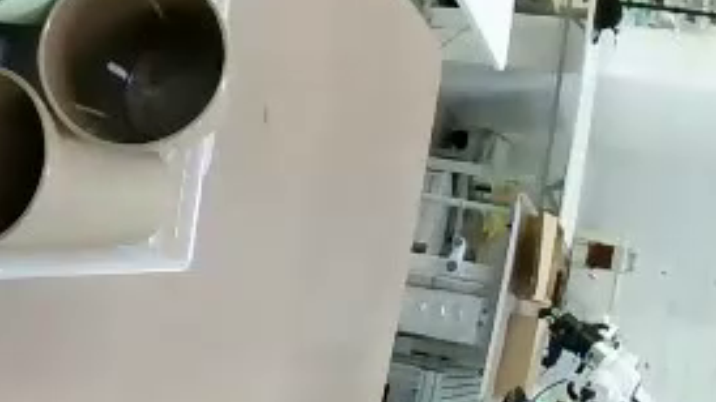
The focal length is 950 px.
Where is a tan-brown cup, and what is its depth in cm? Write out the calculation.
Pixel: (129, 61)
Edges: (37, 54), (226, 54)
Size in the image = 226 - 37 = 189 px
Physical size ~ 8.6 cm
Distance = focal length * physical size / size in the image = 950 * 8.6 / 189 = 43.2 cm
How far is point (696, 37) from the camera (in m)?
4.168
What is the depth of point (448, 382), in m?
2.683
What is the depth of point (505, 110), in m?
4.652
